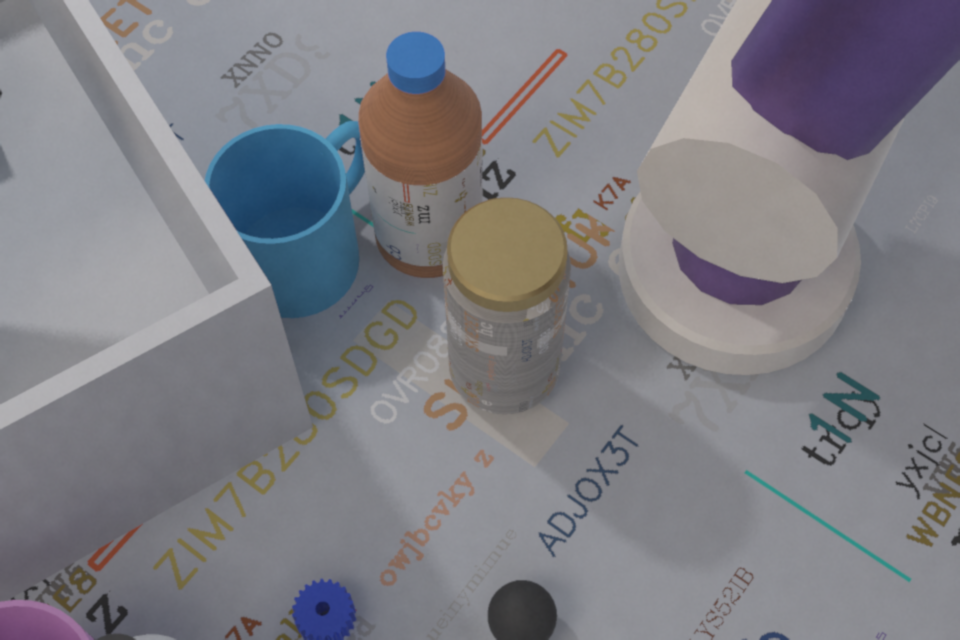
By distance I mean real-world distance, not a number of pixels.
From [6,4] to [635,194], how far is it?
0.449 meters

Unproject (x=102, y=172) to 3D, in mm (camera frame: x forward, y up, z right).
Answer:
(856, 94, -240)

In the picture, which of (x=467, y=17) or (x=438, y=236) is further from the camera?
(x=467, y=17)

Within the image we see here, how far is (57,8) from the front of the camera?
760mm

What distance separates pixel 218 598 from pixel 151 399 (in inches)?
5.57

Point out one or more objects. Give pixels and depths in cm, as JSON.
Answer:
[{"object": "gear", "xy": [320, 603], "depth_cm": 71.4}, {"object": "jar", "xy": [506, 304], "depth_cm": 66.1}]

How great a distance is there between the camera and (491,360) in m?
0.713

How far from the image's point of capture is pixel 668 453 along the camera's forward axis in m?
0.769

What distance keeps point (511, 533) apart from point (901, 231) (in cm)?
31.3

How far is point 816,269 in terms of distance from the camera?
0.670 metres

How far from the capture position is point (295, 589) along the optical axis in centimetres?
73.4

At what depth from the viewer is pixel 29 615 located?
2.154ft

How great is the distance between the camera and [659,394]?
0.786 m

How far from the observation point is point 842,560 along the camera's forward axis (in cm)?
74.0

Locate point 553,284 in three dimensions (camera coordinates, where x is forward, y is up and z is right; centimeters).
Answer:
(66.4, 1.8, 3.6)

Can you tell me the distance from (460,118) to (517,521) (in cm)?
22.5

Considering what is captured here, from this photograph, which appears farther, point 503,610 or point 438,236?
point 438,236

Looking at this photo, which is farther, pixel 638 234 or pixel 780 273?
pixel 638 234
